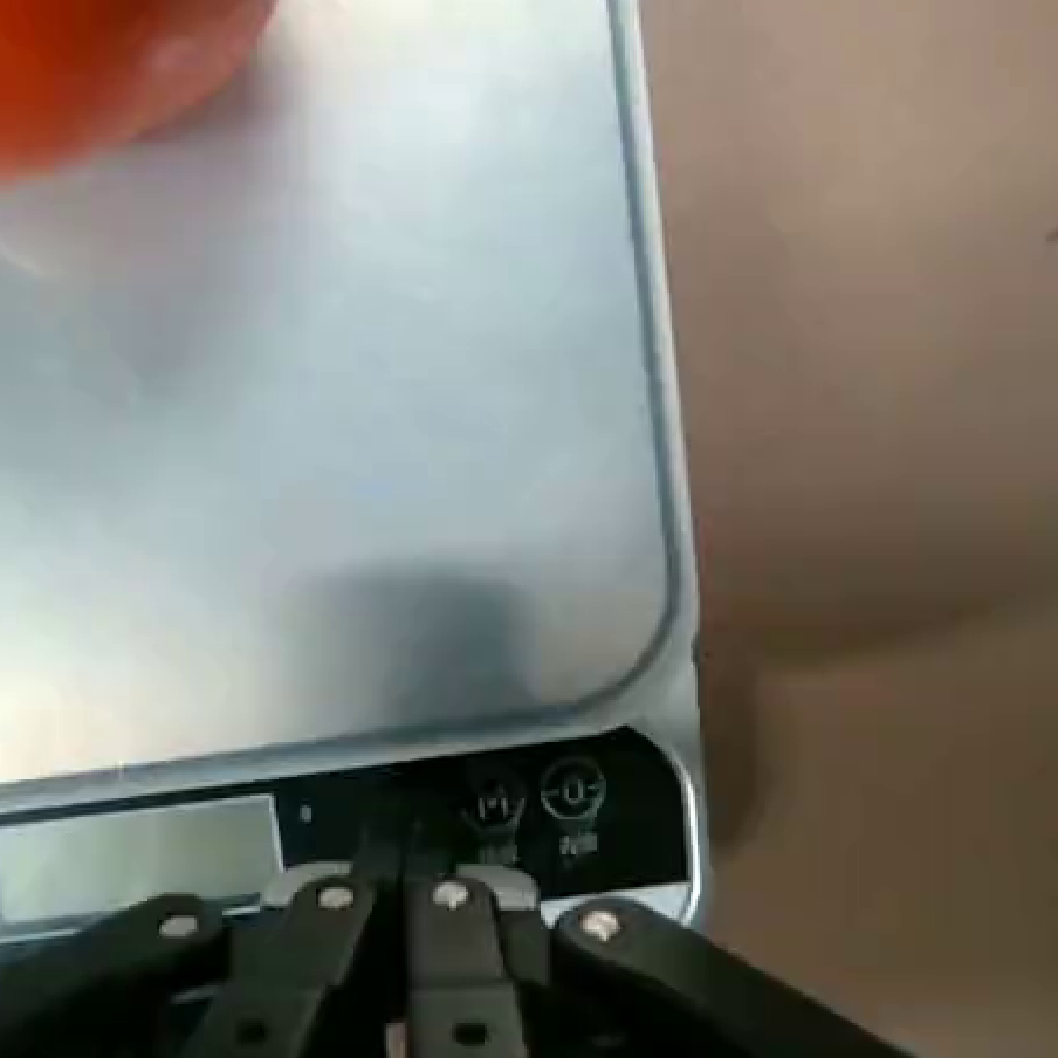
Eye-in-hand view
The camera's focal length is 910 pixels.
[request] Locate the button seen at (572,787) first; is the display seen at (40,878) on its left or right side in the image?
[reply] left
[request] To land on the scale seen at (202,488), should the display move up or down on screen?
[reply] up
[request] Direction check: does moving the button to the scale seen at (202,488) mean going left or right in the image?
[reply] left
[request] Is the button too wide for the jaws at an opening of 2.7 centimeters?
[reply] no
